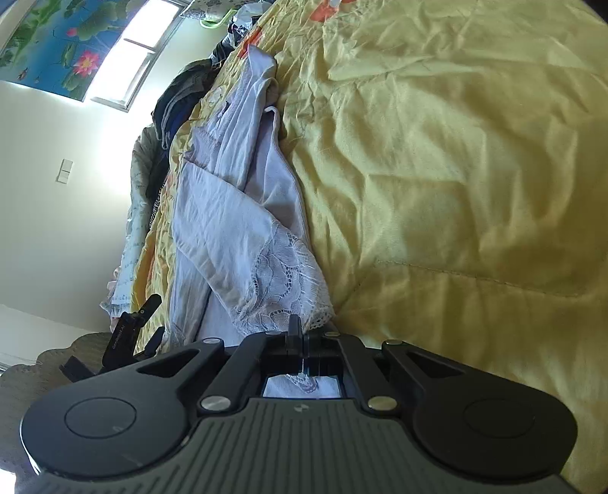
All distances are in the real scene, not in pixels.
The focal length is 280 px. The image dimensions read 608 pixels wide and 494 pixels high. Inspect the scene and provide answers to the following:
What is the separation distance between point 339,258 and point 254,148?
17.4 centimetres

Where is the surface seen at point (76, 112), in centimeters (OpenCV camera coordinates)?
(-165.1, -104.9, 138.9)

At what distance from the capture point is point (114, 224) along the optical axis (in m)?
1.778

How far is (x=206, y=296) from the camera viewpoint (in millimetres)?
271

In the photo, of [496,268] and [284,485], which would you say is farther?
[496,268]

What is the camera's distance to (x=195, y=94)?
0.649 metres

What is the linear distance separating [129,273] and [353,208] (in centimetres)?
107.4

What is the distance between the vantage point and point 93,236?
170.2 centimetres

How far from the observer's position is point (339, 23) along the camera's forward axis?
0.681ft

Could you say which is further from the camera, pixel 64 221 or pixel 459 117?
pixel 64 221

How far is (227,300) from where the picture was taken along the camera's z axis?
0.202 metres

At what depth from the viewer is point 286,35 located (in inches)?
12.44

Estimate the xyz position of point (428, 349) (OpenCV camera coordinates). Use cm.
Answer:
(5.1, 3.8, 9.9)

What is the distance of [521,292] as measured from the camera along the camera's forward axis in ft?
0.244

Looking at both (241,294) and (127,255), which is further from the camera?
(127,255)

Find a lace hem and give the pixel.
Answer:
[281, 274]

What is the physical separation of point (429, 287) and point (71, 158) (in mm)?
2316

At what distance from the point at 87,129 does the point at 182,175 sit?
186.0 cm
